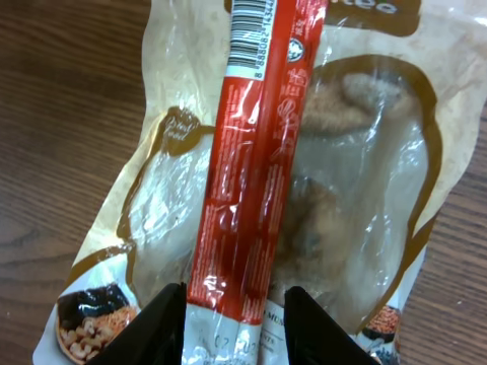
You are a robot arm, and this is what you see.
Q1. Move the end effector until it points at the barcode located at (256, 37) — how far in each direction, sideways and vertical (cm)? Use signs: + is left and down.
A1. (-0.6, -6.9)

Q2. Lateral offset, tool tip to the red stick packet located at (256, 173) (cm)? Positive means left.
A2. -0.6

Q3. Is the red stick packet located at (256, 173) beyond where the jaws end up after a 5 centimetres advance along their pointing direction?
A3. Nope.

Q4. If we only count the gripper's forward direction, how far is the barcode located at (256, 37) from the fingertips (cm)?
A4. 5.1

